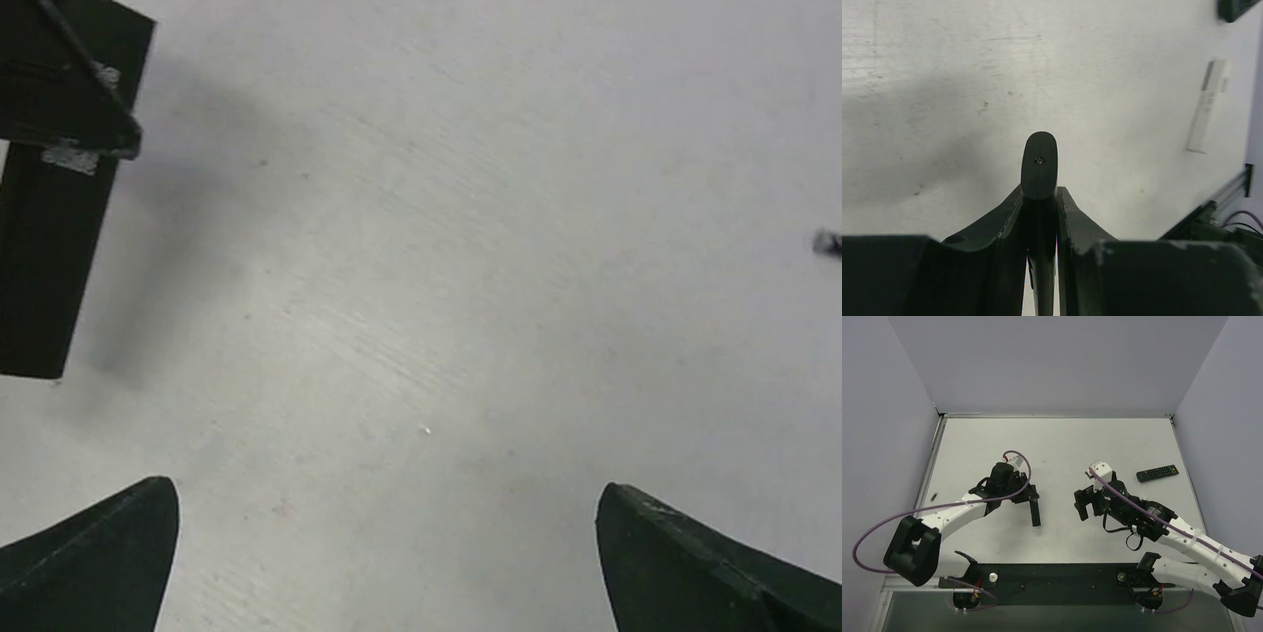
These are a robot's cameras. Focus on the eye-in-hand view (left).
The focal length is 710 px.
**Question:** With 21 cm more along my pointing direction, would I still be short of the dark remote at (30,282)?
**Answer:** no

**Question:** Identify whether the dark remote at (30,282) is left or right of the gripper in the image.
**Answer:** left

